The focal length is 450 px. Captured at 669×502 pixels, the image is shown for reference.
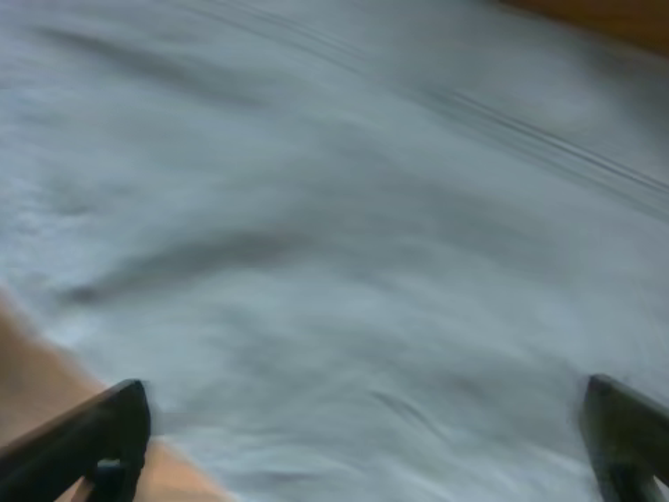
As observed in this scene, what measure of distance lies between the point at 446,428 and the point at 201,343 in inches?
5.90

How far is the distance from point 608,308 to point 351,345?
122 mm

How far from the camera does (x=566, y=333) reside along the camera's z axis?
0.195m

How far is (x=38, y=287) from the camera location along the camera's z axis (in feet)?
1.065

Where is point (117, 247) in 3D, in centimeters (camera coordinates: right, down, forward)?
(-13.3, -0.2, 28.6)

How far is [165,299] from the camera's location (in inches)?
11.05

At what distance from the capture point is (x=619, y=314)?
18.5 cm

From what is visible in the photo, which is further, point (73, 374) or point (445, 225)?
point (73, 374)

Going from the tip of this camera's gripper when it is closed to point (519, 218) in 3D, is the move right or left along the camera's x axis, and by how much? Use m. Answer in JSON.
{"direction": "right", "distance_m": 0.075}

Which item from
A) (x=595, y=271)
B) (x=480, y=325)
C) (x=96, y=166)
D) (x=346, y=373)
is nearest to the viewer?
(x=595, y=271)

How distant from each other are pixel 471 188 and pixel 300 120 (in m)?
0.089

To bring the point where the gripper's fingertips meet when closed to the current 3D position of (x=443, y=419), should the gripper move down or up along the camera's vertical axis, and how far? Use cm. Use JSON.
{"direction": "down", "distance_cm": 5.1}

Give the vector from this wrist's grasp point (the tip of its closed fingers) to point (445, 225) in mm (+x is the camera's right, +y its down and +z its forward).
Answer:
(46, -46, 111)

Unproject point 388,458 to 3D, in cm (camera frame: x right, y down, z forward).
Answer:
(2.9, 11.3, 24.5)

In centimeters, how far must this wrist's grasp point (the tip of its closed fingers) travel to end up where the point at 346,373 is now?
15.1

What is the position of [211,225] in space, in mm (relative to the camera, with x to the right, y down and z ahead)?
(-68, -14, 255)

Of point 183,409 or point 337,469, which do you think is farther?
point 183,409

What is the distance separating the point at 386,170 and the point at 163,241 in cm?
14.2

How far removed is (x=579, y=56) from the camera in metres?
0.170

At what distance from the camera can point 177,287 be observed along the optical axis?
0.275 m

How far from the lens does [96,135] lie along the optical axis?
0.273m

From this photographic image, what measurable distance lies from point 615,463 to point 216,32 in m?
0.237

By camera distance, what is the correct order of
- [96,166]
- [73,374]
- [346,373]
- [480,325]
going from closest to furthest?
[480,325] < [346,373] < [96,166] < [73,374]

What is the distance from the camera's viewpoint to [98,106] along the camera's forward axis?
0.268 m

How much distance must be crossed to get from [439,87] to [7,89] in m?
0.271

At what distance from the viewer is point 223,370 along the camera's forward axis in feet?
0.903

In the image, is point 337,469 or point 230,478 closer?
point 337,469
